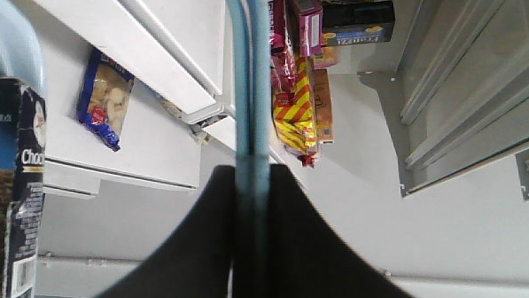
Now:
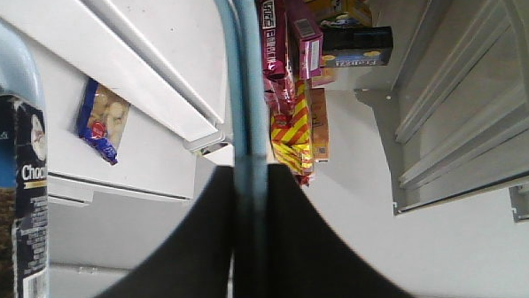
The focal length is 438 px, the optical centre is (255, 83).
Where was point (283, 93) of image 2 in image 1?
[284, 68]
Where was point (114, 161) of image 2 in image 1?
[117, 148]
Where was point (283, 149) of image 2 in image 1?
[285, 127]
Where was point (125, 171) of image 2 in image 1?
[128, 158]
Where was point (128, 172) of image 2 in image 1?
[131, 159]
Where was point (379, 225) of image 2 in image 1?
[387, 208]
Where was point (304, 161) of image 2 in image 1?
[308, 140]
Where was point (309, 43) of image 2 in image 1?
[309, 17]
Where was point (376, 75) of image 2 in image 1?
[379, 57]
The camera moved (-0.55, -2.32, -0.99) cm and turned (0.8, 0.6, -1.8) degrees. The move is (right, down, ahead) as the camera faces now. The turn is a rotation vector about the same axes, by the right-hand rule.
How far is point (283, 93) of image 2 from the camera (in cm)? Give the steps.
Same point in image 1: (284, 68)
Lens distortion: small
Without the rotation = (284, 68) rotated by (-0.8, -0.6, 1.8) degrees = (280, 75)
Shift in y = 75 − 93 = -18 px
Pixels from centre = 75 − 83 = -8 px
Depth = (focal length × move down − pixels from centre × move ahead) / shift = (438 × (-2.32) − (-8) × (-0.99)) / (-18) = (-1016.16 − 7.92) / (-18) = -1024.08 / (-18) = 56.9 cm
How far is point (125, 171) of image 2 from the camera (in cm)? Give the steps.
Same point in image 1: (128, 158)
Lens distortion: small
Without the rotation = (128, 158) rotated by (-0.8, -0.6, 1.8) degrees = (120, 160)
Shift in y = 160 − 171 = -11 px
Pixels from centre = 160 − 83 = 77 px
Depth = (focal length × move down − pixels from centre × move ahead) / shift = (438 × (-2.32) − 77 × (-0.99)) / (-11) = (-1016.16 − (-76.23)) / (-11) = -939.93 / (-11) = 85.4 cm
